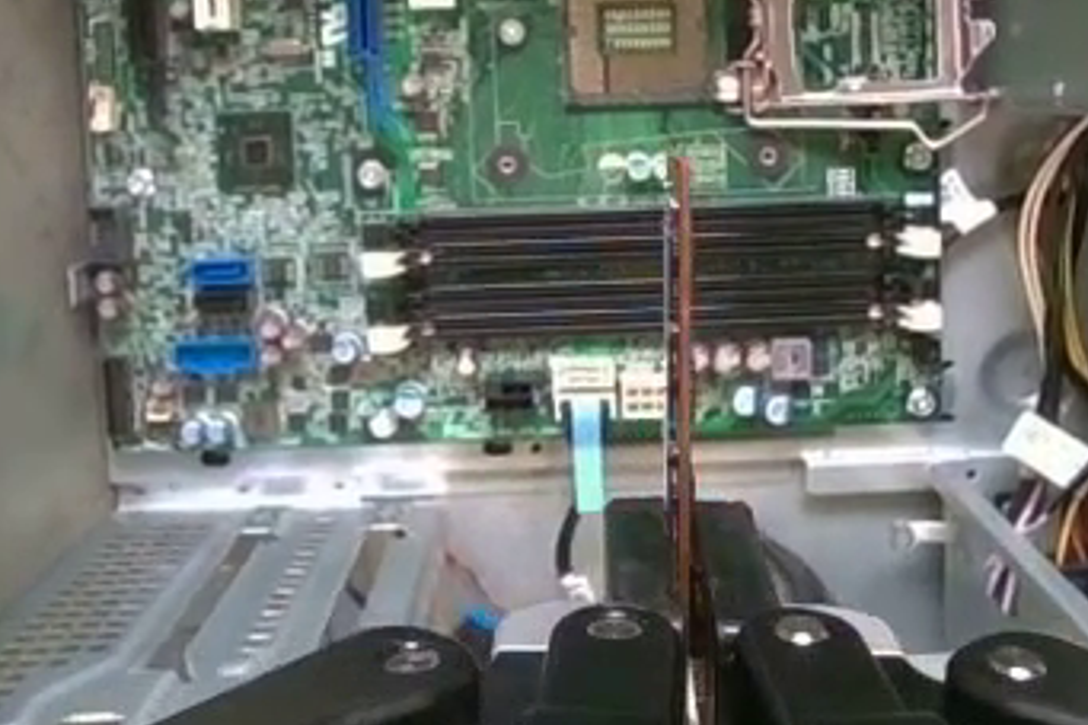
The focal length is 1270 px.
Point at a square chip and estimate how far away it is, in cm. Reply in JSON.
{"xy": [639, 52], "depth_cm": 35.9}
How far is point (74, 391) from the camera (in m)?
0.350
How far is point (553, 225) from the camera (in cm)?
35.9
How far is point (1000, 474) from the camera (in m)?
0.376
